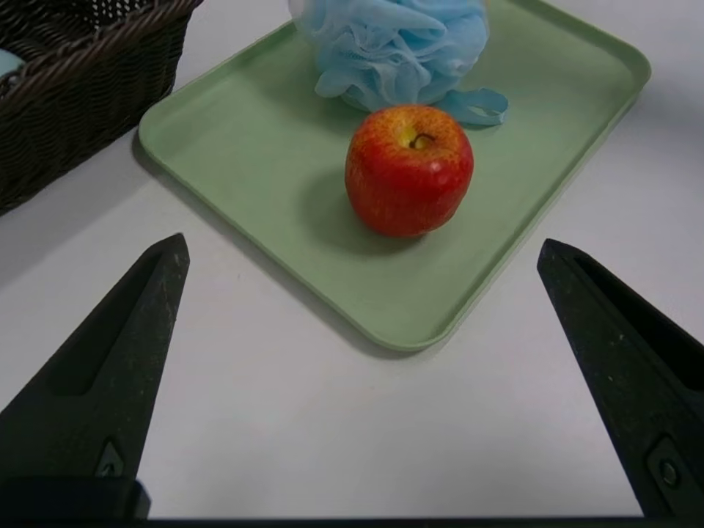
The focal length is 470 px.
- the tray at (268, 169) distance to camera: 34.2 centimeters.
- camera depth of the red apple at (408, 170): 26.7 centimeters.
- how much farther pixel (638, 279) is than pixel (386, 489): 8.6 centimeters.
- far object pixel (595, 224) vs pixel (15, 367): Pixel (595, 224).
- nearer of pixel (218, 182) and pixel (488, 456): Pixel (488, 456).
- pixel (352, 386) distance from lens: 27.2 centimeters.
